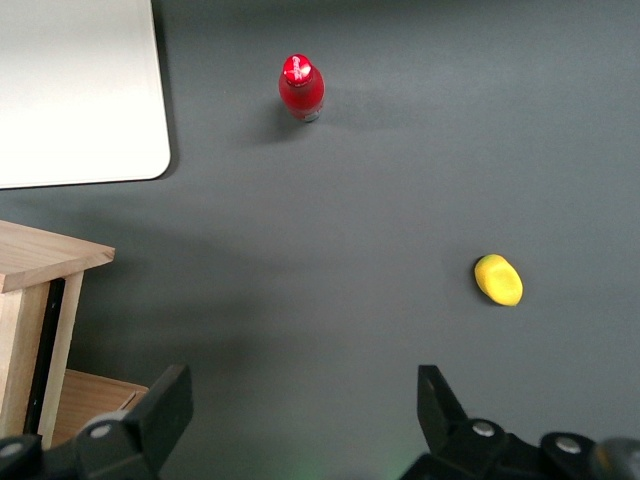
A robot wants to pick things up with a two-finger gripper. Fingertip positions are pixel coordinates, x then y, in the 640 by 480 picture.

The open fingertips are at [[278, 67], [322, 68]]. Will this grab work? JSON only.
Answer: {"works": true}

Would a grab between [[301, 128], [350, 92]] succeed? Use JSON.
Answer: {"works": false, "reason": "misses"}

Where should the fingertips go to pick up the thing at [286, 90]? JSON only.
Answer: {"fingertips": [[275, 80], [326, 82]]}

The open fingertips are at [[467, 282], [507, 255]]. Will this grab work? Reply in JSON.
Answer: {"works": true}

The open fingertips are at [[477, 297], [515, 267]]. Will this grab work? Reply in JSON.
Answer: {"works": true}

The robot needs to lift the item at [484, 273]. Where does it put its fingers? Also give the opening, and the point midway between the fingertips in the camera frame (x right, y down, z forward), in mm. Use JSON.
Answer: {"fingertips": [[475, 294], [513, 264]], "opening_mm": 72, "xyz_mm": [253, 58, 571]}

